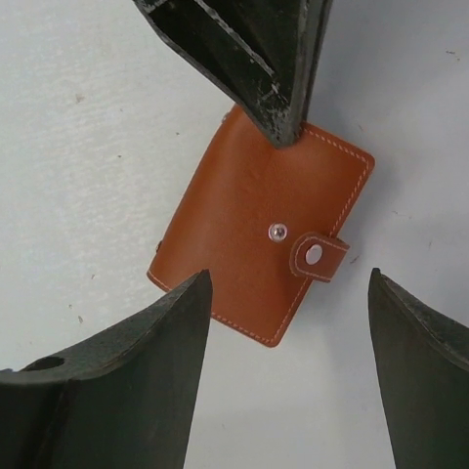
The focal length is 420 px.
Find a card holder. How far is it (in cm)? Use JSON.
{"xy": [267, 202], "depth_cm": 19.8}
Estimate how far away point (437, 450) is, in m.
0.081
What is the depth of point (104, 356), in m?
0.077
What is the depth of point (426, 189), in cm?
22.6
